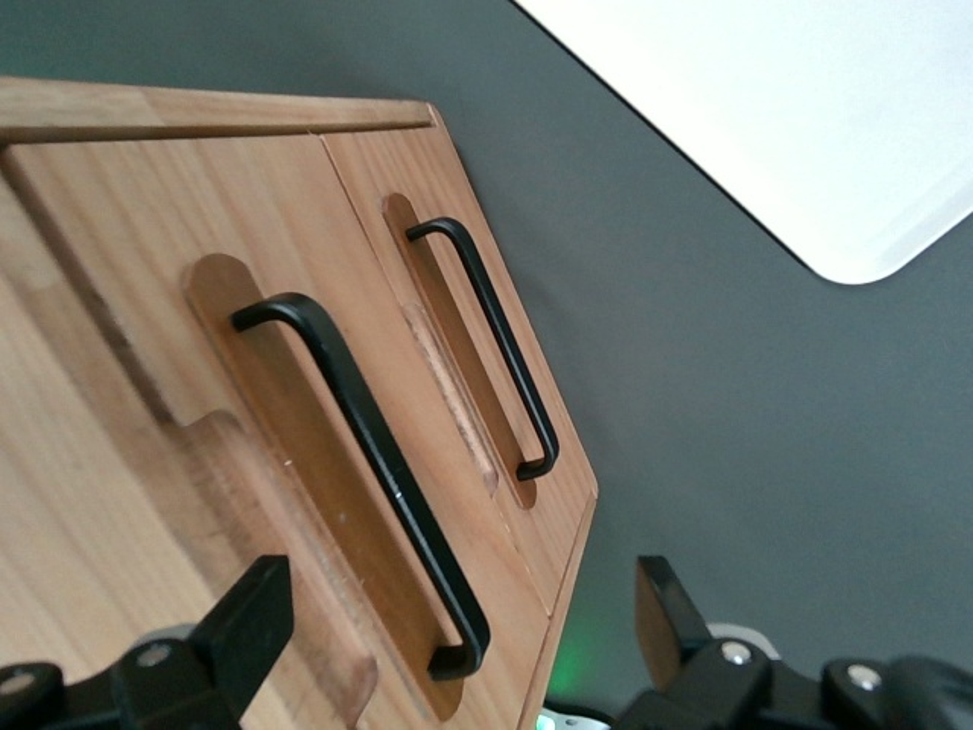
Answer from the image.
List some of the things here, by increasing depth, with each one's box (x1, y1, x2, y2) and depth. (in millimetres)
1. wooden drawer cabinet: [0, 79, 596, 728]; 170 mm
2. white board: [517, 0, 973, 284]; 352 mm

